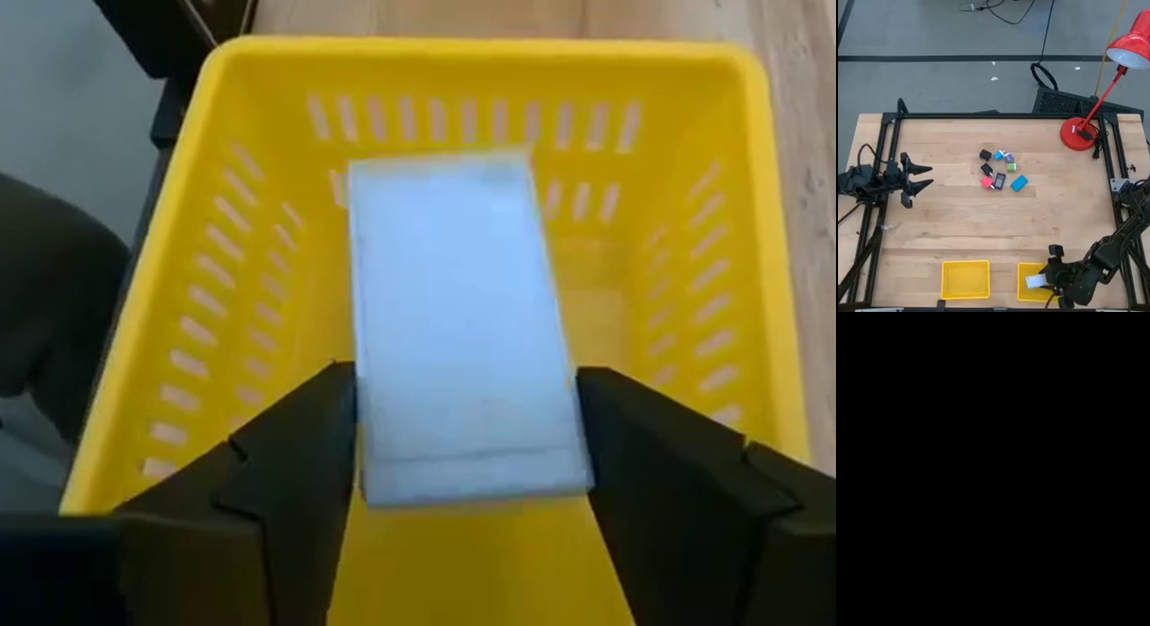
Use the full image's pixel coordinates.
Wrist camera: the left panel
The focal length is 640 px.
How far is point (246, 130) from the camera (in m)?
0.14
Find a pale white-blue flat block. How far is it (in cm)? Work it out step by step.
Position in the image: (458, 322)
Endpoints: (457, 155), (479, 502)
Apparent size = √((479 - 457)² + (502 - 155)²) = 348 px
Physical size ≈ 5.9 cm
Distance from the camera = focal length · physical size / apparent size = 640 · 5.9 / 348 = 10.9 cm
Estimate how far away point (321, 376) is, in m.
0.10
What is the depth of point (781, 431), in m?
0.09
